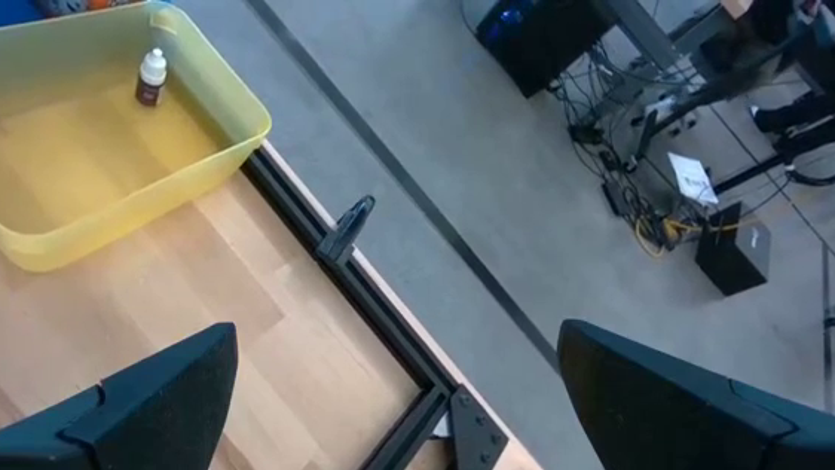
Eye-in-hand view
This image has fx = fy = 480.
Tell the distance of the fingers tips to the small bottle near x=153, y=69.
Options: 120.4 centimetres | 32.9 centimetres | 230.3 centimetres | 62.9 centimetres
32.9 centimetres
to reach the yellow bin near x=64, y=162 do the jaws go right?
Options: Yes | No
No
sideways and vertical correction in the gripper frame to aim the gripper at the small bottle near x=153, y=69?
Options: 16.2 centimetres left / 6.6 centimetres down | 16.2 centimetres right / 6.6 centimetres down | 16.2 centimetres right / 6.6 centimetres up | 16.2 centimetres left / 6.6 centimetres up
16.2 centimetres left / 6.6 centimetres up
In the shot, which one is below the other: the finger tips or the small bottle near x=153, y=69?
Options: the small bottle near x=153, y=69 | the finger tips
the finger tips
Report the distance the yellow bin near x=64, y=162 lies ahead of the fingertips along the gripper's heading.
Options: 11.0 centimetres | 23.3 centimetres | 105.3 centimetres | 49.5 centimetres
23.3 centimetres
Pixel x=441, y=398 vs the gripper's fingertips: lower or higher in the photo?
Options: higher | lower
lower
